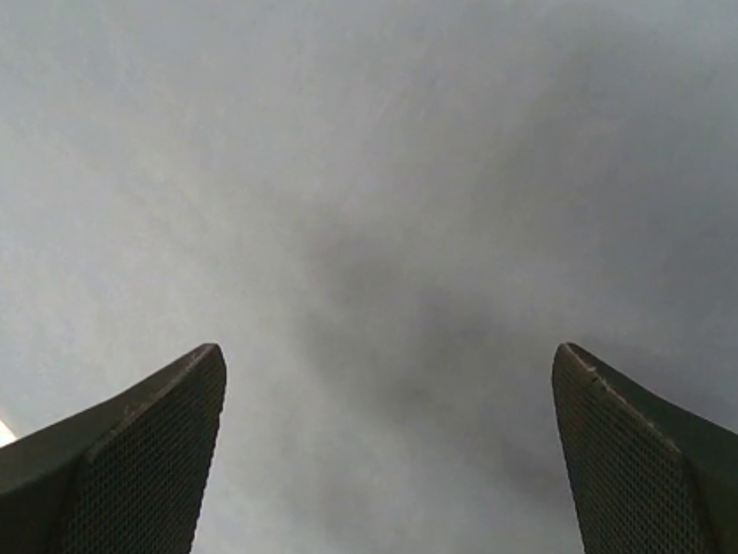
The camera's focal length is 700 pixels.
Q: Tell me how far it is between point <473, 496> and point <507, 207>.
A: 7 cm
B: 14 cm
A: A
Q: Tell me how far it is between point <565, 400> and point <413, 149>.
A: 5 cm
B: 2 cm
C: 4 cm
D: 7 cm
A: D
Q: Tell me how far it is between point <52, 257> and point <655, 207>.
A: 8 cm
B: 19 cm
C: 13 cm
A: B
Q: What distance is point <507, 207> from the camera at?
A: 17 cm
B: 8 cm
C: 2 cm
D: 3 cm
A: A
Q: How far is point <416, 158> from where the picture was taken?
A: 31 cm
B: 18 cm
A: B
